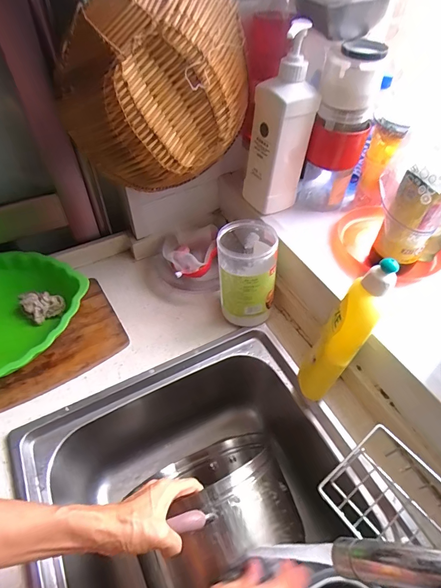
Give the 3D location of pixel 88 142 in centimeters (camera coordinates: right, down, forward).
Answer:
(-19.6, -22.6, 52.1)

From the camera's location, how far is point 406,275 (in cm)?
57.5

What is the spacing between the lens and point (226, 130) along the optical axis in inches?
21.94

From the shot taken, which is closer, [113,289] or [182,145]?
[182,145]

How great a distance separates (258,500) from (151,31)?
62.3cm

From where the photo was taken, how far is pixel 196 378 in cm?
61.9

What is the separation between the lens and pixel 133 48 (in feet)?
1.474

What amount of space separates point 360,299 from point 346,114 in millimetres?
310

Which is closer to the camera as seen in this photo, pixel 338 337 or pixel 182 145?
pixel 338 337

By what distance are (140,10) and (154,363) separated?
50.1 cm

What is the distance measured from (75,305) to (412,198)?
535mm

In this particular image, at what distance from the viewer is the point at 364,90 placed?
512mm

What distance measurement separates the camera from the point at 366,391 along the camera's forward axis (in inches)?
21.64

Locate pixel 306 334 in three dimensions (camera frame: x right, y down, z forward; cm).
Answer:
(16.2, 7.7, 66.2)

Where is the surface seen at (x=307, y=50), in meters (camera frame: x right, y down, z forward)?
(0.146, -0.408, 0.587)

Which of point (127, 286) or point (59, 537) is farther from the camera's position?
point (127, 286)

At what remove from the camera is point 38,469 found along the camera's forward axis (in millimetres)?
505

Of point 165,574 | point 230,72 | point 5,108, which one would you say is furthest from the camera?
point 5,108

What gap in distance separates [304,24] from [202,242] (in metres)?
0.396

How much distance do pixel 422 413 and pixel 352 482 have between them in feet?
0.551

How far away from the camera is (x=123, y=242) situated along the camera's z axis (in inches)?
29.94

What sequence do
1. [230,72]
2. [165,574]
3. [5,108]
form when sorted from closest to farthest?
[165,574], [230,72], [5,108]

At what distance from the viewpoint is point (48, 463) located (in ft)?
1.675
